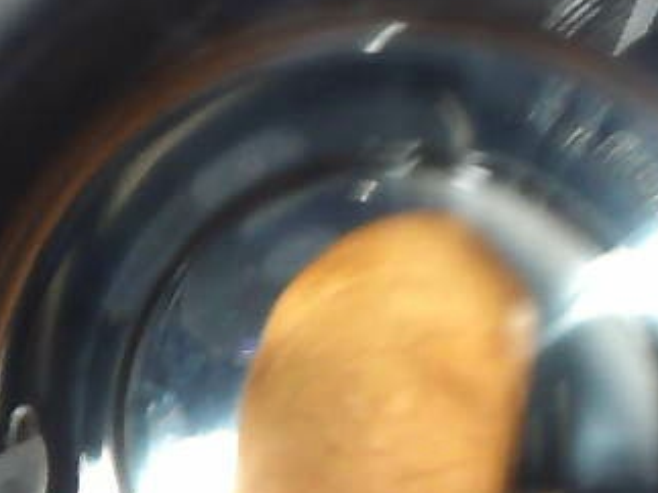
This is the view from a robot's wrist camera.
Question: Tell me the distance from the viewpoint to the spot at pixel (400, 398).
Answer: 16.1 centimeters

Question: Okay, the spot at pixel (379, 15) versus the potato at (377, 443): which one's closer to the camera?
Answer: the potato at (377, 443)

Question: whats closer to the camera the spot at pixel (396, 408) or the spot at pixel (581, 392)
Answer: the spot at pixel (396, 408)

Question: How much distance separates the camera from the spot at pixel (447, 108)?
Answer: 21.3 centimeters

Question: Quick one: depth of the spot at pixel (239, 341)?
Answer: 22.7 centimeters

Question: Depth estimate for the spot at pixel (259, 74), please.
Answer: 20.5 centimeters

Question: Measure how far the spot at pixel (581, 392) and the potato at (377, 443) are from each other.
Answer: 7.4 centimeters

